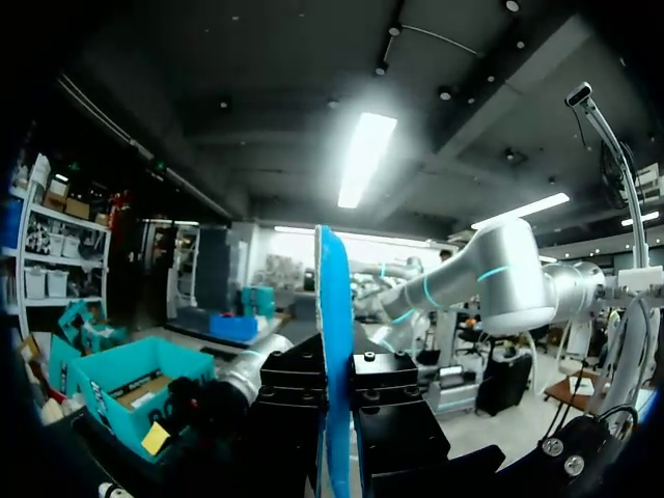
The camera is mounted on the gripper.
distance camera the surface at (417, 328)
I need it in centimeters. Somewhere near 43 cm.
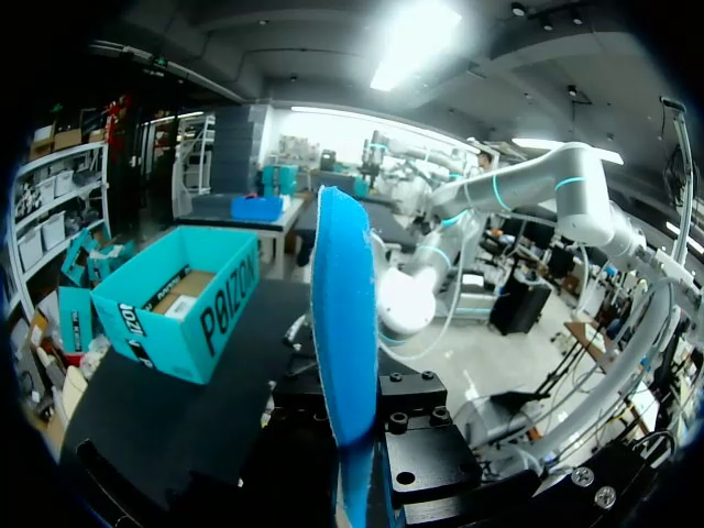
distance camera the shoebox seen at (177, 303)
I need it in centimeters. Somewhere near 49 cm.
